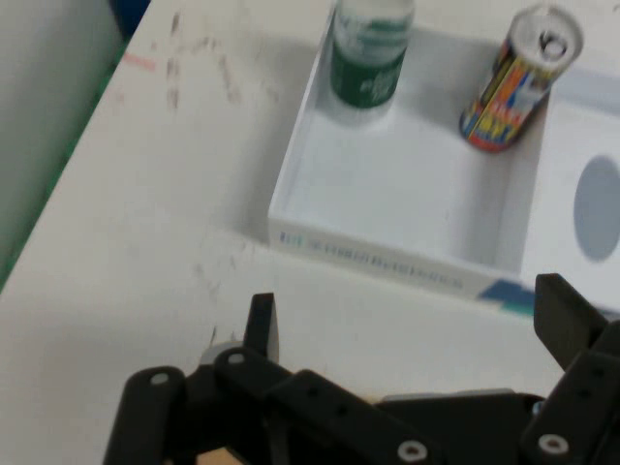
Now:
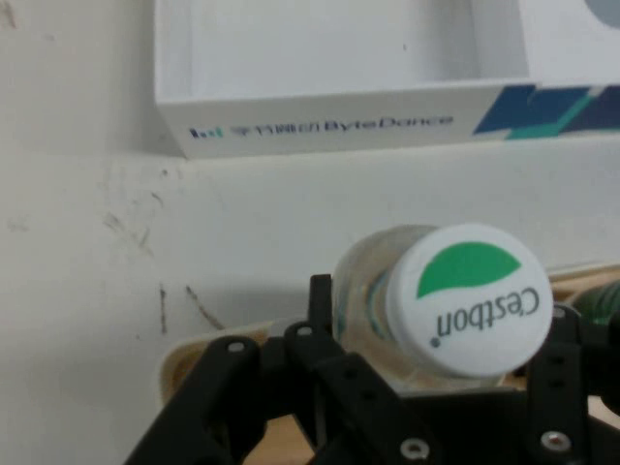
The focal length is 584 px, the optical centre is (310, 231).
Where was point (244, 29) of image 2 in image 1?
[336, 165]
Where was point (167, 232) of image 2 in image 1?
[232, 290]
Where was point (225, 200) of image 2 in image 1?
[281, 282]
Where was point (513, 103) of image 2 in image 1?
[504, 290]
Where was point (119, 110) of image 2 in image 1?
[230, 193]
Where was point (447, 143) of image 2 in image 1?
[454, 298]
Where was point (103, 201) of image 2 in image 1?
[196, 253]
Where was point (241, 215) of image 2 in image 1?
[288, 297]
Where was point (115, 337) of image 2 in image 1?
[171, 354]
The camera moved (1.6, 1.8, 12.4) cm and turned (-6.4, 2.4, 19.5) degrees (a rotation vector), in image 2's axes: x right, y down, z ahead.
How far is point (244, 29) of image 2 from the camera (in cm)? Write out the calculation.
Match in image 1: (336, 165)
Lens distortion: small
Without the rotation = (336, 165) rotated by (6.4, -2.4, -19.5) degrees = (277, 98)
Parallax in y = 98 - 29 = 69 px
Pixels from centre = 98 - 231 = -133 px
Depth = (focal length · move down - pixels from centre · move ahead) / parallax = (584 · 1.8 - (-133) · 12.4) / 69 = (1051.2 - (-1649.2)) / 69 = 2700.4 / 69 = 39.1 cm
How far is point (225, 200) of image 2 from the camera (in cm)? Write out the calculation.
Match in image 1: (281, 282)
Lens distortion: small
Without the rotation = (281, 282) rotated by (6.4, -2.4, -19.5) degrees = (265, 229)
Parallax in x = 265 - 225 = 40 px
Pixels from centre = 265 - 310 = -45 px
Depth = (focal length · move right - pixels from centre · move ahead) / parallax = (584 · 1.6 - (-45) · 12.4) / 40 = (934.4 - (-558)) / 40 = 1492.4 / 40 = 37.3 cm
